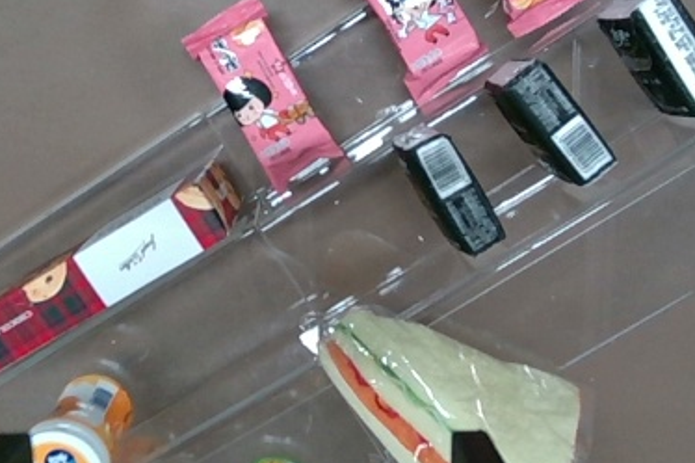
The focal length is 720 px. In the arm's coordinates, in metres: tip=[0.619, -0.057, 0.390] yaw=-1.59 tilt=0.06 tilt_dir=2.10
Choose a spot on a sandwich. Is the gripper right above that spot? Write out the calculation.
Sandwich: pixel (445, 404)
Going straight down, the gripper lands at: (312, 179)
Offset right in the image ≈ 0.072 m
Offset up in the image ≈ -0.082 m
Image right, in the arm's axes = (cos(yaw), sin(yaw)) = (cos(-1.59), sin(-1.59)) = (-0.019, -1.000)
Image up, in the arm's axes = (-sin(yaw), cos(yaw)) = (1.000, -0.019)
Move = offset right * image right + offset up * image up = 0.072 * (-0.019, -1.000) + (-0.082) * (1.000, -0.019) = (-0.083, -0.070) m
Target = tip + move = (0.619, -0.057) + (-0.083, -0.070) = (0.536, -0.127) m
Distance to move = sqrt((-0.083)^2 + (-0.070)^2) = 0.109 m
Lined up (within 0.02 m)? 0.109 >= 0.02, so no
